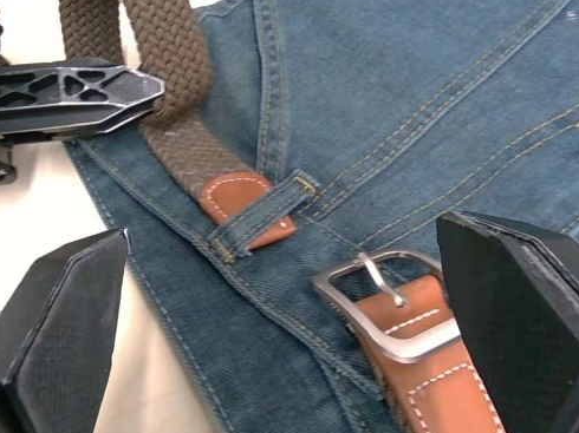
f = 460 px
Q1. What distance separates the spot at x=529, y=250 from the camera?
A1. About 7.5 cm.

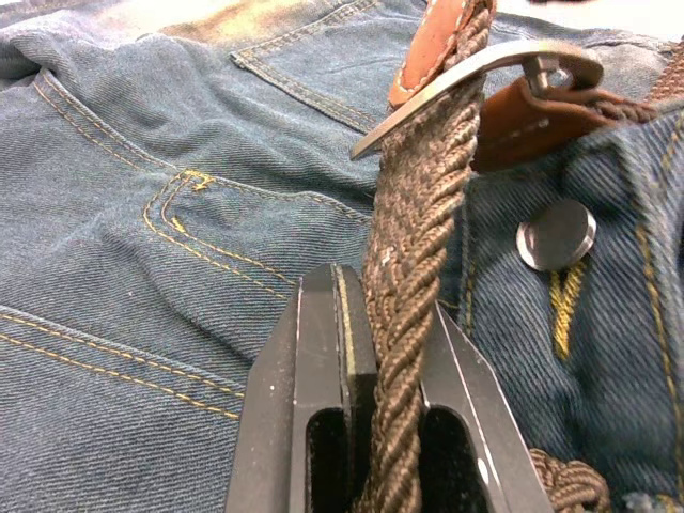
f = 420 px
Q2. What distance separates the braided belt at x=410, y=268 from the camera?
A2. About 6.3 cm.

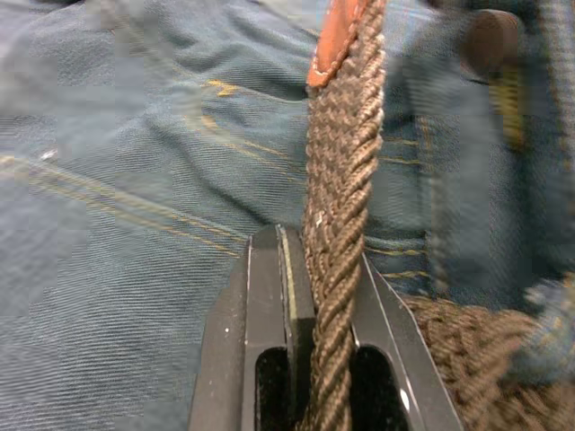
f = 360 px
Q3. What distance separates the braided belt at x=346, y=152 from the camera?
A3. About 6.8 cm.

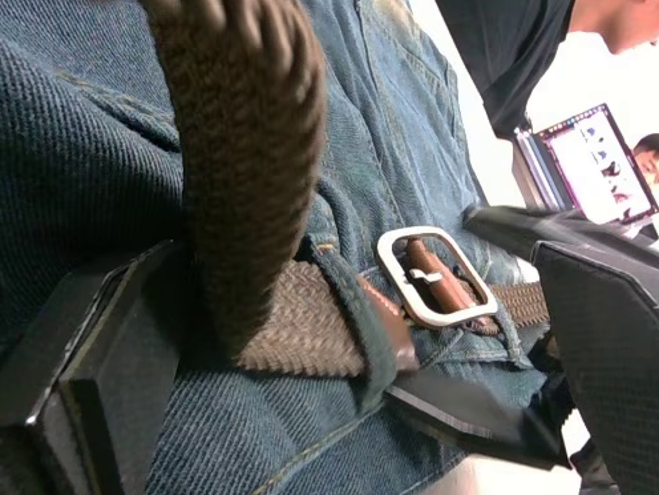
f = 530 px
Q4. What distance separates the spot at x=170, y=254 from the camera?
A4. About 8.3 cm.

